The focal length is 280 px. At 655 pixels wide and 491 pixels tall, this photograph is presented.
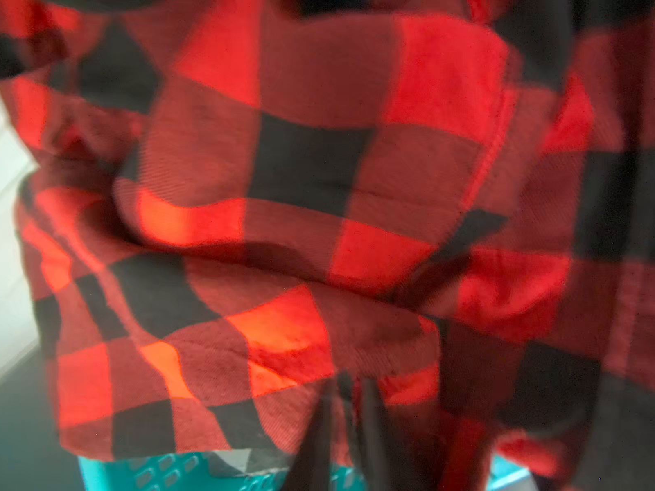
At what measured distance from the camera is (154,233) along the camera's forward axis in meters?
0.105

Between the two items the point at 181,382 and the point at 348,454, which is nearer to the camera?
the point at 348,454

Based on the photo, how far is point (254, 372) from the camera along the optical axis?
0.365 ft

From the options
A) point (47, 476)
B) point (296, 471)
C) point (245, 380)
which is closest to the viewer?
point (296, 471)

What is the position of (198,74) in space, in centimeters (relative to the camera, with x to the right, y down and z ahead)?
(-4.2, -5.2, 9.0)

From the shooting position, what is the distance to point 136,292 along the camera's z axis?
11.0 centimetres

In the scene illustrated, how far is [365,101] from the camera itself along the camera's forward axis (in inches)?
3.40

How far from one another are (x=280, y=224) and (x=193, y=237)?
0.033 m

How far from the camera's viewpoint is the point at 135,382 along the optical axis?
14.6 centimetres

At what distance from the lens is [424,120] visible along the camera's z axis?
0.085 meters

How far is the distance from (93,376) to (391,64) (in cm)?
19.7

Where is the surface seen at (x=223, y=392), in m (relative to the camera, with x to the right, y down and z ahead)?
(-0.042, 0.056, 0.117)

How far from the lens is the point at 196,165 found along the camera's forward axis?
9.6 cm

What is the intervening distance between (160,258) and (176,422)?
0.084m

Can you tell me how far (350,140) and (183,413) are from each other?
0.142 m

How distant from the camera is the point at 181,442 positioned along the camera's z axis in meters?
0.142

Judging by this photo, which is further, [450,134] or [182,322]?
[182,322]

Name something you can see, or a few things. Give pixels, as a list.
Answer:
- red shirt (283, 170)
